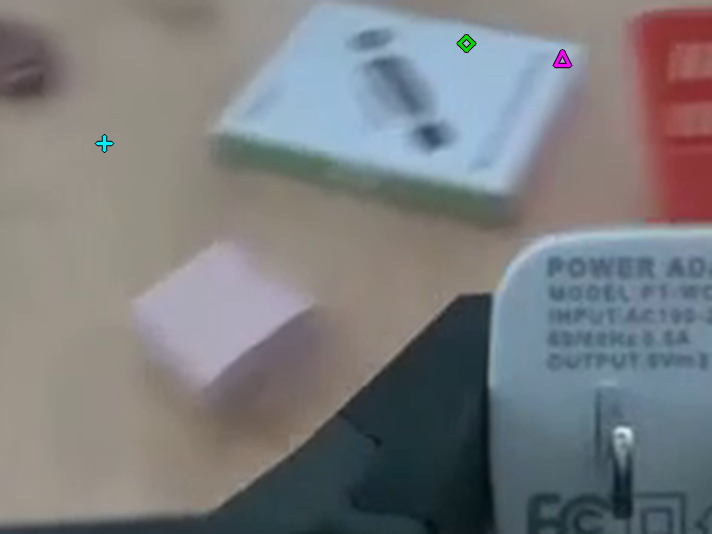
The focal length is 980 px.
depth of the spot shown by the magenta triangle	366 mm
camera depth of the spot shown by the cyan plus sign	400 mm
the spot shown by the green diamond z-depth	379 mm
